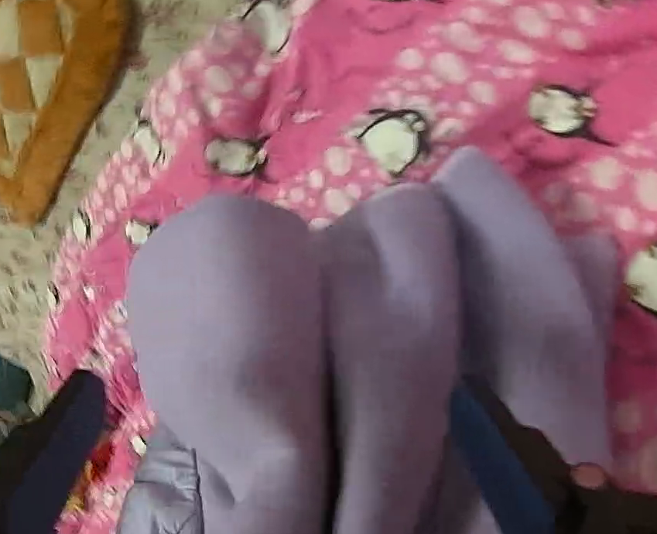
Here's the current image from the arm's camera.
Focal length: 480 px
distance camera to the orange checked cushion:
387 mm.
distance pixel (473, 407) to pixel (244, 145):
293 mm.
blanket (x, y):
(644, 28)
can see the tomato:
No.
